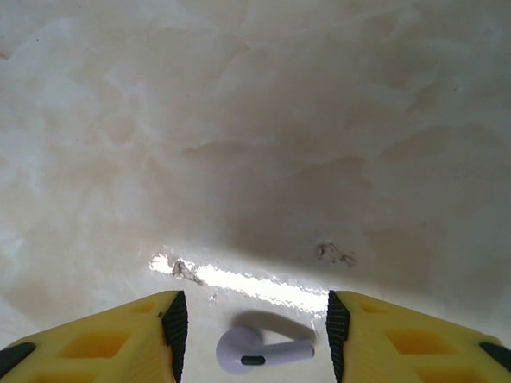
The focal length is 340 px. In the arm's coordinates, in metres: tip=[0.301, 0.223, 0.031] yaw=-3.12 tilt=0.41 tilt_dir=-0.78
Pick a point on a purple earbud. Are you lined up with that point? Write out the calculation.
Purple earbud: pixel (247, 353)
Going straight down, the gripper lands at: (276, 274)
Gap right in the image ≈ -0.007 m
Gap up in the image ≈ -0.023 m
Image right, in the arm's axes = (cos(yaw), sin(yaw)) = (cos(-3.12), sin(-3.12)) = (-1.000, -0.022)
Image up, in the arm's axes = (-sin(yaw), cos(yaw)) = (0.022, -1.000)
Move = gap right * image right + gap up * image up = -0.007 * (-1.000, -0.022) + (-0.023) * (0.022, -1.000) = (0.006, 0.023) m
Goal = tip + move = (0.301, 0.223) + (0.006, 0.023) = (0.307, 0.246) m
Distance to move = sqrt(0.006^2 + 0.023^2) = 0.024 m
Lined up (within 0.02 m)? 0.024 >= 0.02, so no
